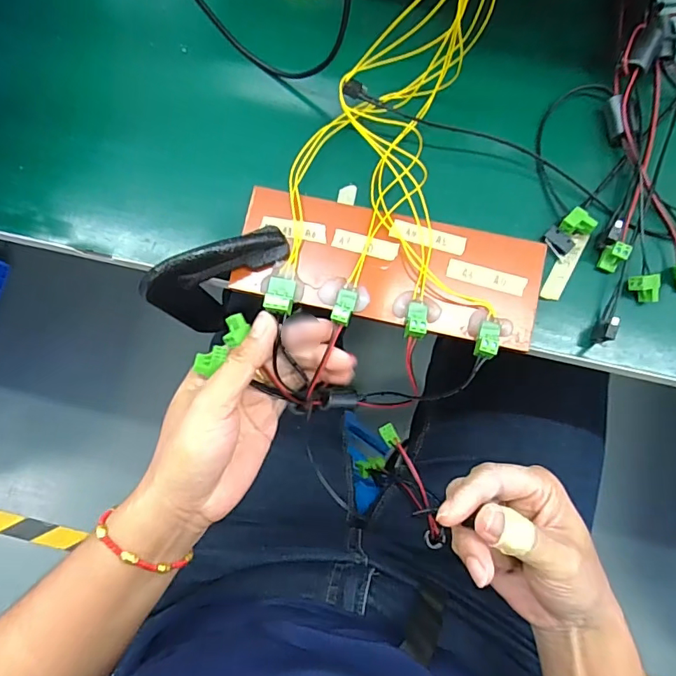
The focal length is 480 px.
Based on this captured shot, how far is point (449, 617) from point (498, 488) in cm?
17.8

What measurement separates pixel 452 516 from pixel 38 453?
111.0cm

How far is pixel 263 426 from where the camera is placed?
0.338 metres

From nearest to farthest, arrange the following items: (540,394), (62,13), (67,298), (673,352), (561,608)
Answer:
(561,608)
(673,352)
(62,13)
(540,394)
(67,298)

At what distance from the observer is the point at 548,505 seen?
0.288m

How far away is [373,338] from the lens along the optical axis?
3.390 feet

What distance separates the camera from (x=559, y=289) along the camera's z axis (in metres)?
0.320

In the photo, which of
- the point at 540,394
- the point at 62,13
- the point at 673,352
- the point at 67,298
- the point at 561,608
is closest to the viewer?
the point at 561,608

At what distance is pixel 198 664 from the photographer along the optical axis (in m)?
0.257

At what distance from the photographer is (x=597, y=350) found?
0.316m

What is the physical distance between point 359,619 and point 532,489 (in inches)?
6.54

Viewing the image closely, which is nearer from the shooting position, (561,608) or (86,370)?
(561,608)

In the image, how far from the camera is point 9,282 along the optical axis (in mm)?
1066

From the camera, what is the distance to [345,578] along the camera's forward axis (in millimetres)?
383

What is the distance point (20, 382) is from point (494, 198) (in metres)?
1.109

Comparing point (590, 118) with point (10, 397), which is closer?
point (590, 118)

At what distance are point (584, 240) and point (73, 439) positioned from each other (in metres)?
1.112

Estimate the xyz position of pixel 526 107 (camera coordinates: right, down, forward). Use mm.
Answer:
(134, -163, 343)

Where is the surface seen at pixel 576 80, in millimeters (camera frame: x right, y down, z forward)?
(170, -184, 345)

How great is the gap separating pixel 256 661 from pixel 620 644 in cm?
22.1

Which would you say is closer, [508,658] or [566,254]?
[566,254]

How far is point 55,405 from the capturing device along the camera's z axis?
107.8 centimetres

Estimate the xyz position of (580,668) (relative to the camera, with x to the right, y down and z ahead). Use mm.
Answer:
(151, 206, 301)
